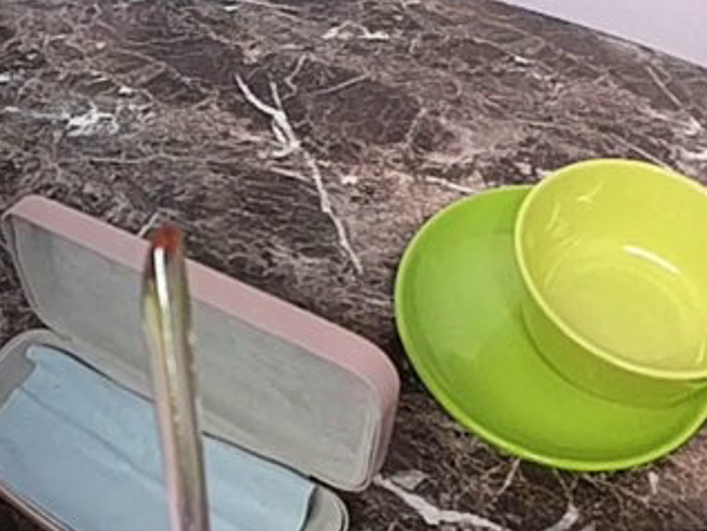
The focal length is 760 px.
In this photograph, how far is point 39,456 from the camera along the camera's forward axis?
276 millimetres

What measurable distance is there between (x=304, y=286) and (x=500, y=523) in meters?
0.137

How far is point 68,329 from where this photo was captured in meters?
0.303

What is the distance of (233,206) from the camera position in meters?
0.380

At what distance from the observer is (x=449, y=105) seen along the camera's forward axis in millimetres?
443

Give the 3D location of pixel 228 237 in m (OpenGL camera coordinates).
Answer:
(-0.060, 0.014, -0.366)

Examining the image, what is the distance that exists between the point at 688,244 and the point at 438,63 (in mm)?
208

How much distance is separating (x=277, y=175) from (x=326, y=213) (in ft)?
0.124

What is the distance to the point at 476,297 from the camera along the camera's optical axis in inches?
13.39

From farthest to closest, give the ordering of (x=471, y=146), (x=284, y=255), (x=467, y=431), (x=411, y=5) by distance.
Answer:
(x=411, y=5), (x=471, y=146), (x=284, y=255), (x=467, y=431)

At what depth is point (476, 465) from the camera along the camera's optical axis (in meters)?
0.293

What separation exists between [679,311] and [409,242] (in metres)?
0.132

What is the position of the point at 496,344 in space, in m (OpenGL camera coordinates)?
(0.062, -0.033, -0.325)

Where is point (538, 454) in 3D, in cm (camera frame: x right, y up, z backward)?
(7.1, -6.9, -27.7)

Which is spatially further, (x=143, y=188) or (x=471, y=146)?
(x=471, y=146)

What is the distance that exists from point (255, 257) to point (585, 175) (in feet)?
0.512

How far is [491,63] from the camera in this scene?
47.4 cm

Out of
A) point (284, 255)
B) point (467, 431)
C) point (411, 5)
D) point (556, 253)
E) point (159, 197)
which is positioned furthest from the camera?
point (411, 5)

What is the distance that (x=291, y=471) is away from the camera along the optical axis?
27.0 cm

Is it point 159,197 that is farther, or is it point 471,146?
point 471,146

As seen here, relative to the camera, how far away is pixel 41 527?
0.860ft

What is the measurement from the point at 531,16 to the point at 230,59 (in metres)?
0.216

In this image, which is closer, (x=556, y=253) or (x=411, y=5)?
(x=556, y=253)
